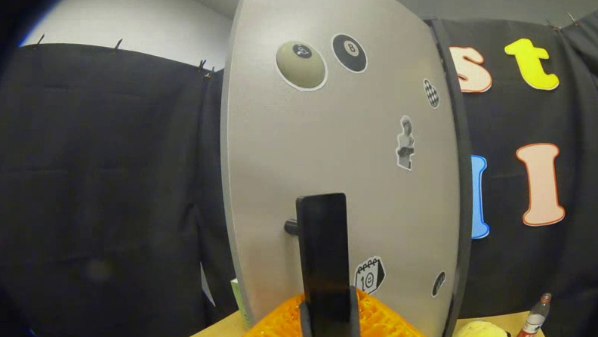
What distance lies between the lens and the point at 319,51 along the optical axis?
17.3 centimetres

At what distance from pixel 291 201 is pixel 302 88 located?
8.7 centimetres

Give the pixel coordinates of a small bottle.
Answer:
(534, 319)

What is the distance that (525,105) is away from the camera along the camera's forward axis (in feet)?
1.467

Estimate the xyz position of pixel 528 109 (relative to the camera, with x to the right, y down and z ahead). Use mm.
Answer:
(611, -219, 443)

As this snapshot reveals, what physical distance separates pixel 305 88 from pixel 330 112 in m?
0.026

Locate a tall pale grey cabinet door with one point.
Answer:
[341, 138]

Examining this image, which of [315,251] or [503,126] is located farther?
[503,126]

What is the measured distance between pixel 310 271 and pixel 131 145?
912 millimetres

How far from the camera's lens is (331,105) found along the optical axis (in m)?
0.173

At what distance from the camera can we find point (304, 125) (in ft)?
0.524

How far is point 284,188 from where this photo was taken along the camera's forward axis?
0.148 meters

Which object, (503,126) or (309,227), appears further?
(503,126)

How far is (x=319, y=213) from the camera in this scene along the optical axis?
0.125 metres

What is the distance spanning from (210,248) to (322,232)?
0.883 m

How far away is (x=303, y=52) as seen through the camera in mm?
166

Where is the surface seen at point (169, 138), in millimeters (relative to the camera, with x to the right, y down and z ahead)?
(-510, -144, 872)

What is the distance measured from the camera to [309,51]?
16.8 cm

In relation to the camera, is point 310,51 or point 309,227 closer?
point 309,227
